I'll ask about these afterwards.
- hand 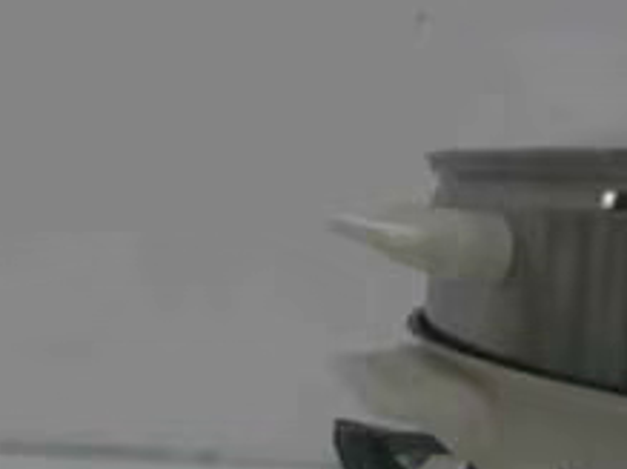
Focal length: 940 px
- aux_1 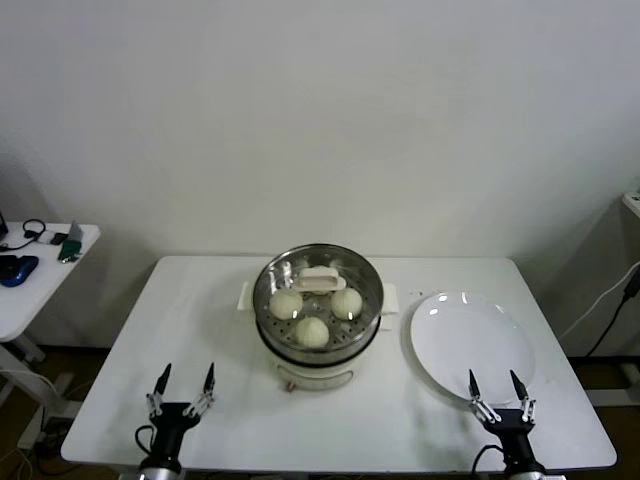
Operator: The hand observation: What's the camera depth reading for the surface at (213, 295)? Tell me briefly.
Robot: Somewhere near 678 millimetres.
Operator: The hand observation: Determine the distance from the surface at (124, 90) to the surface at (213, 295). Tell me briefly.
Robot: Best guess: 160 millimetres.
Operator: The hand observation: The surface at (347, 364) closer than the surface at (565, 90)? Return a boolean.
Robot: true
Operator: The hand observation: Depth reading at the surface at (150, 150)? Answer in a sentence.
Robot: The depth is 661 millimetres.
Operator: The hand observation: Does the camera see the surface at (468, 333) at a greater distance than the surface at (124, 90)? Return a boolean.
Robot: false
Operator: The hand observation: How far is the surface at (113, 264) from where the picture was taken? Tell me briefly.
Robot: Depth: 662 millimetres.
